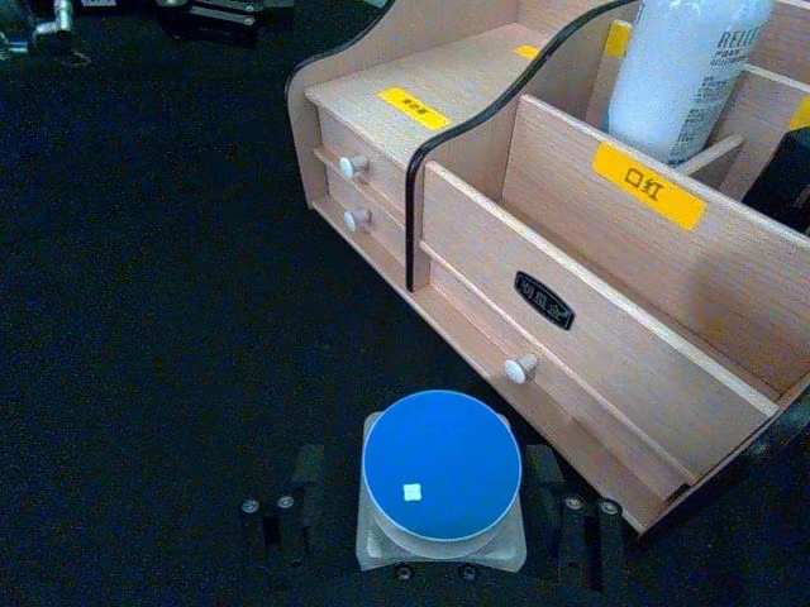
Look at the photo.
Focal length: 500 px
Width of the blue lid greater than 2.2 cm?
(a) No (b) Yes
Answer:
b
